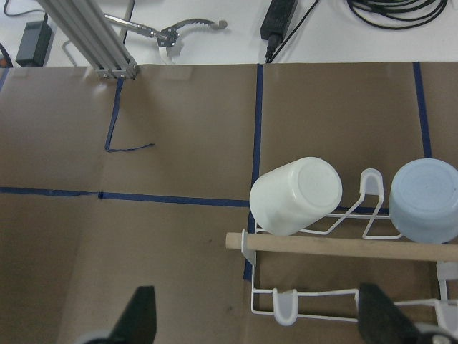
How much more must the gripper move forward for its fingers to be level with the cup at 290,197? 14.8 cm
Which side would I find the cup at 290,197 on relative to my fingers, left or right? right
